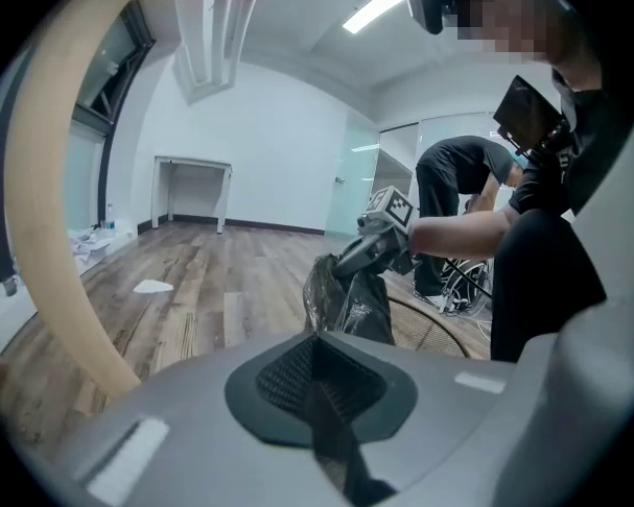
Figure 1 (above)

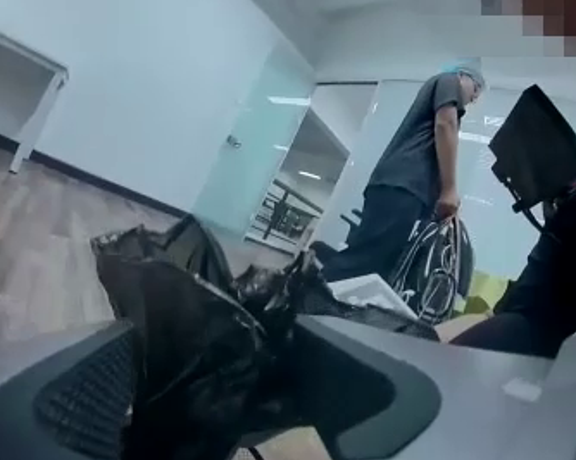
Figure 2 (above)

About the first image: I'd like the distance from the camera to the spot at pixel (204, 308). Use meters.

0.49

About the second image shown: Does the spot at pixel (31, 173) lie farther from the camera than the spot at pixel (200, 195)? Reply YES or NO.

NO

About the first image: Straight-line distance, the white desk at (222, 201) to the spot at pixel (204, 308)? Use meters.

1.39

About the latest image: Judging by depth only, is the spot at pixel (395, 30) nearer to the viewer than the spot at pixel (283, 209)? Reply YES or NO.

YES

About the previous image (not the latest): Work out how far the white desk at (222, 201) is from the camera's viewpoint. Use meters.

1.49

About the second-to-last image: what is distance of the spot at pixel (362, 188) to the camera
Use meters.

2.92

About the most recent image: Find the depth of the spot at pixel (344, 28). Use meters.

3.01

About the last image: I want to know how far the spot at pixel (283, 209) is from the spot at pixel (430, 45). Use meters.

2.78

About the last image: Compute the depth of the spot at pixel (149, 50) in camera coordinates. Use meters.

1.69

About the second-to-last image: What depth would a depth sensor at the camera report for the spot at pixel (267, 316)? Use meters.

0.55

